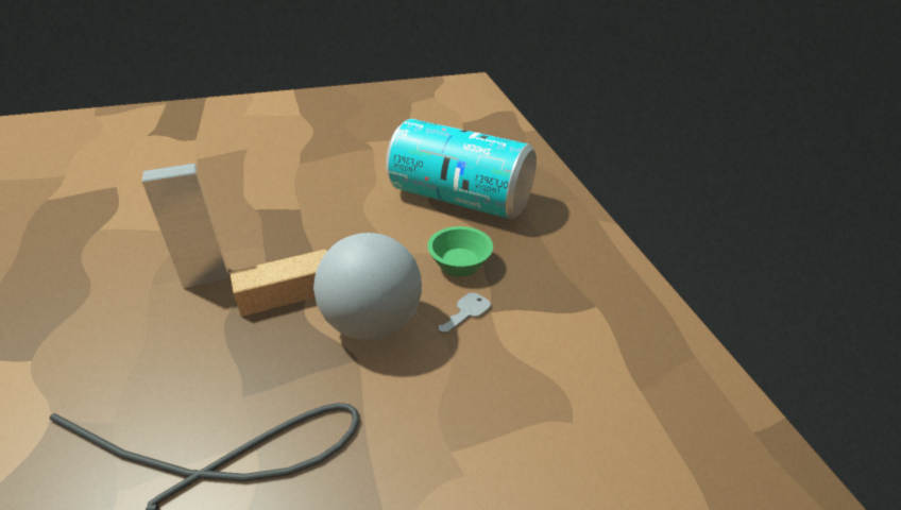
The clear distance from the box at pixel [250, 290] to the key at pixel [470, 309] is 8.5cm.
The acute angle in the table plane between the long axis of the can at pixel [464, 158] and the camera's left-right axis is 26°.
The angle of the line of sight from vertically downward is 52°.
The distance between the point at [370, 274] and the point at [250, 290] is 10.4cm.
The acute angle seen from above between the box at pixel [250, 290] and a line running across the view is 23°.
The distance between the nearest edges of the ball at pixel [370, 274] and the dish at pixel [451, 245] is 3.3cm.
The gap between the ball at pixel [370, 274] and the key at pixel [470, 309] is 2.2cm.
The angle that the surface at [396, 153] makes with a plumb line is 30°.
